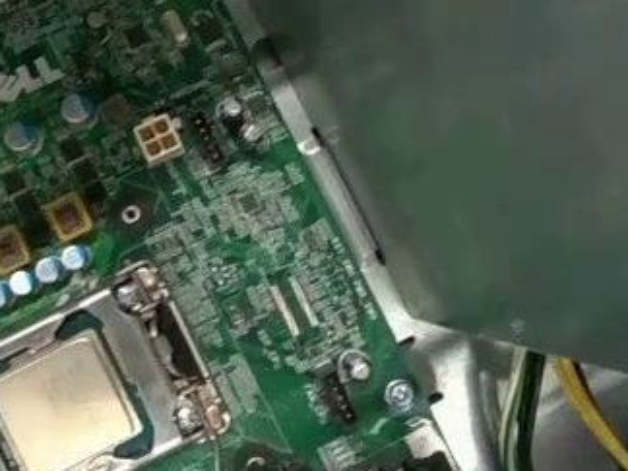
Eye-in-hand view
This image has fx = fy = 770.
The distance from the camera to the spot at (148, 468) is 20.4 cm.
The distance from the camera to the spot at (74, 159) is 20.3 cm.
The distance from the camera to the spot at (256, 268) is 21.1 cm.
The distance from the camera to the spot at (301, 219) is 21.4 cm.
